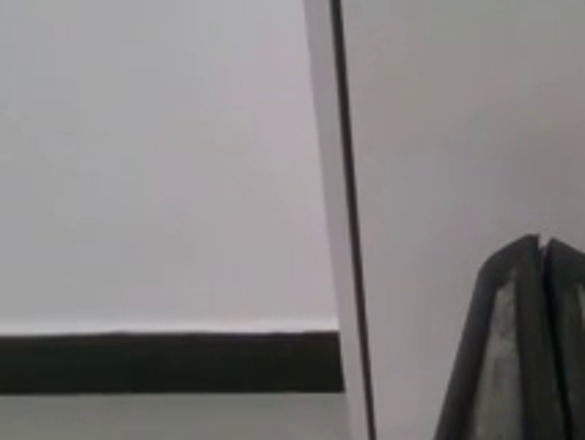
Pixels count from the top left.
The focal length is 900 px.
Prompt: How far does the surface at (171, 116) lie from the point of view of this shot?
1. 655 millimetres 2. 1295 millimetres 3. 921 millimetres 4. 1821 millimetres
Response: 1

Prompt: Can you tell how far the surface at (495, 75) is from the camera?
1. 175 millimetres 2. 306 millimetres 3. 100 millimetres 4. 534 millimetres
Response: 2

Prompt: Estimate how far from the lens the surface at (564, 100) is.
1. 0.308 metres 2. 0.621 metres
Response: 1

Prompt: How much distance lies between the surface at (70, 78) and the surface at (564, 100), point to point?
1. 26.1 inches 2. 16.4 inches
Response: 2

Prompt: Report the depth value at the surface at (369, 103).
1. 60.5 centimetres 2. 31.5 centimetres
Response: 2

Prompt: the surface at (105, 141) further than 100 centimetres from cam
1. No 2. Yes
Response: 1

